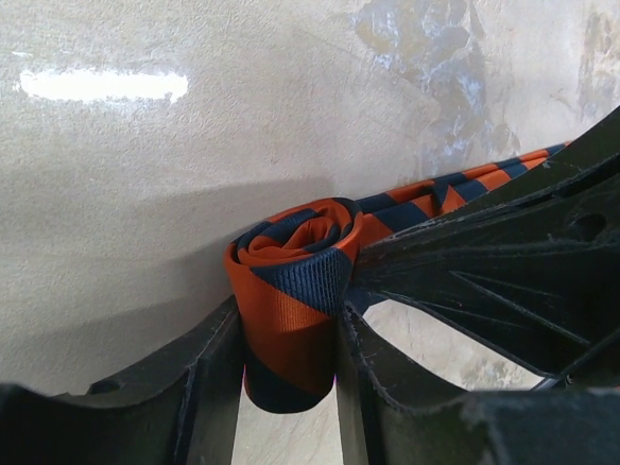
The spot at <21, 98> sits 11.4 centimetres from the camera.
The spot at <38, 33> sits 11.4 centimetres from the camera.
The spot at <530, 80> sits 26.7 centimetres from the camera.
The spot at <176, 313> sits 15.0 centimetres from the camera.
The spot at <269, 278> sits 11.4 centimetres from the camera.
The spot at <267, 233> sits 15.0 centimetres from the camera.
